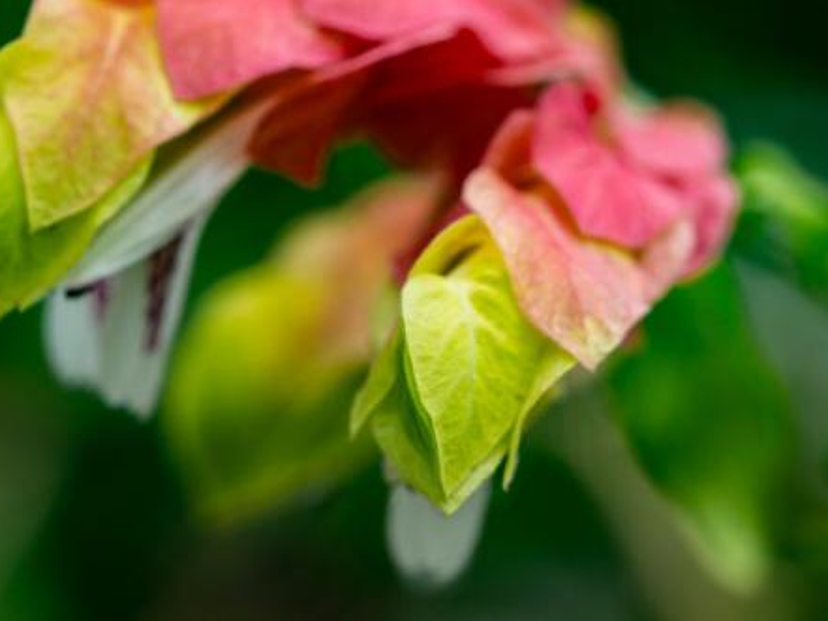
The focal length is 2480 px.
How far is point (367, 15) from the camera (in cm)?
17.7
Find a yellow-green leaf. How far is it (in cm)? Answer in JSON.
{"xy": [457, 370], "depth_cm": 15.8}
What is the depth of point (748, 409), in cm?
20.4
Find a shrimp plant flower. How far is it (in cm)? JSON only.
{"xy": [282, 94], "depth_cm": 17.5}
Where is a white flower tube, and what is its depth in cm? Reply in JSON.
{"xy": [432, 535], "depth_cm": 17.7}
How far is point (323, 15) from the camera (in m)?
0.18
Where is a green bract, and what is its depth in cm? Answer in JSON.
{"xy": [49, 147], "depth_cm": 16.4}
